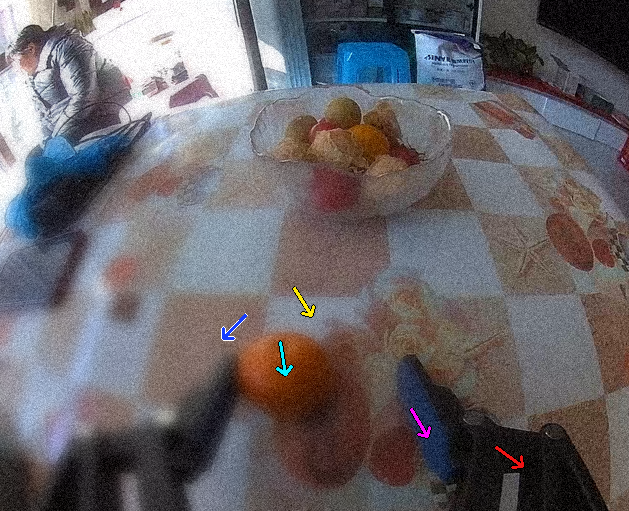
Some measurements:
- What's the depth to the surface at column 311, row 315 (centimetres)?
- 14.0 centimetres
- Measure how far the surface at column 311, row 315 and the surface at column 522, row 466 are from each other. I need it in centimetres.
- 11.1 centimetres
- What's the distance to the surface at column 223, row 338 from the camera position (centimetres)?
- 13.6 centimetres
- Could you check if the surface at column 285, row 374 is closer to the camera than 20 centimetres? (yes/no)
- yes
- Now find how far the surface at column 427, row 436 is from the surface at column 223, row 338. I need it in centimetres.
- 10.3 centimetres
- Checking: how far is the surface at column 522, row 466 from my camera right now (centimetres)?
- 4.9 centimetres
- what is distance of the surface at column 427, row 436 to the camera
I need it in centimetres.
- 7.2 centimetres
